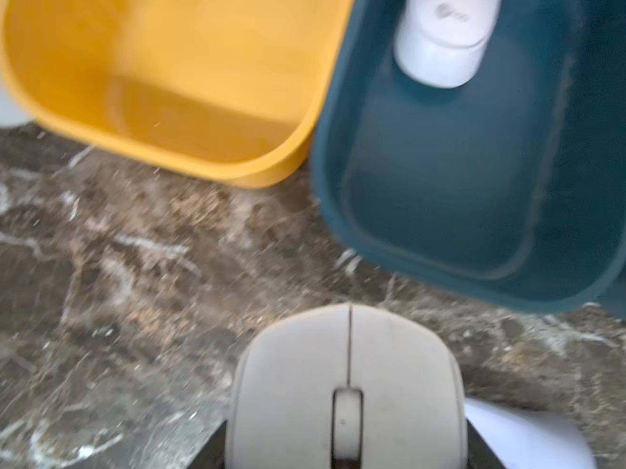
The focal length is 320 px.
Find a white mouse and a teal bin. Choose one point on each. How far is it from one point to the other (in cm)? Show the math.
White mouse: at (446, 23), depth ≈ 19.9 cm
Teal bin: at (458, 206), depth ≈ 22.1 cm
Offset across the image ≈ 10.3 cm
Depth offset = 22.1 - 19.9 = 2.2 cm
Total distance = sqrt(offset across the image^2 + depth offset^2) = sqrt(10.3^2 + 2.2^2) = 10.5 cm
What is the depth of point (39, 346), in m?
0.206
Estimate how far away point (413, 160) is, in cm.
22.2
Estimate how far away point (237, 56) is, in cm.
22.3
